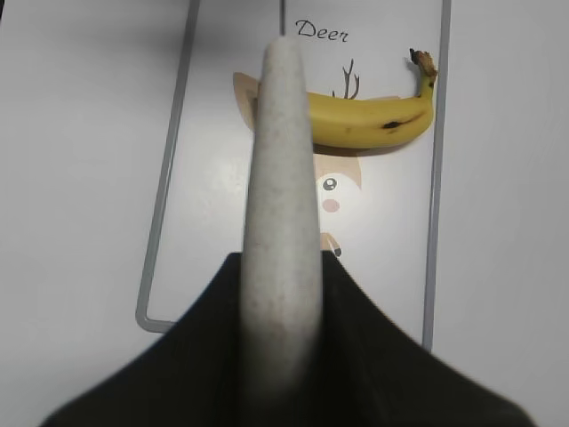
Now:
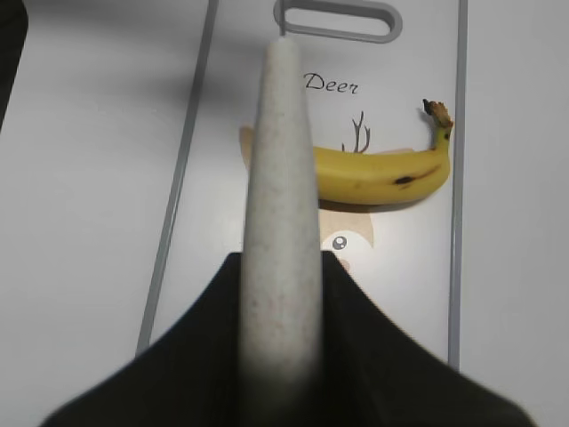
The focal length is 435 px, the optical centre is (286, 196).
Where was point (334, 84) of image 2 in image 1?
[325, 31]
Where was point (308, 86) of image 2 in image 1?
[300, 33]
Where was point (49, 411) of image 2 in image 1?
[57, 342]
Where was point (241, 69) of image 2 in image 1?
[233, 14]
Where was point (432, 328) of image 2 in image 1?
[412, 261]
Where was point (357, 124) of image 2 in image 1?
[347, 71]
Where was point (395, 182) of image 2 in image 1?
[383, 127]
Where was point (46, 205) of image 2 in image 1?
[42, 147]
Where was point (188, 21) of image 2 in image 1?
out of view
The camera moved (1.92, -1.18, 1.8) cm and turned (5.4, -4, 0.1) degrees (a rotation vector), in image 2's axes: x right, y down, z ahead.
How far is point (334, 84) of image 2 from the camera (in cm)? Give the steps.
In image 1: (325, 31)
Lens distortion: small
Without the rotation = (325, 31) rotated by (-5.4, 4, -0.1) degrees = (354, 75)
Parallax in x = 354 − 334 = 20 px
Pixels from centre = 354 − 286 = 68 px
Depth = (focal length × move right − pixels from centre × move ahead) / parallax = (435 × 1.92 − 68 × 1.8) / 20 = (835.2 − 122.4) / 20 = 712.8 / 20 = 35.6 cm
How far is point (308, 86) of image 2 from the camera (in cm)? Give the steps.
In image 1: (300, 33)
Lens distortion: small
Without the rotation = (300, 33) rotated by (-5.4, 4, -0.1) degrees = (329, 78)
Parallax in x = 329 − 308 = 21 px
Pixels from centre = 329 − 286 = 43 px
Depth = (focal length × move right − pixels from centre × move ahead) / parallax = (435 × 1.92 − 43 × 1.8) / 21 = (835.2 − 77.4) / 21 = 757.8 / 21 = 36.1 cm
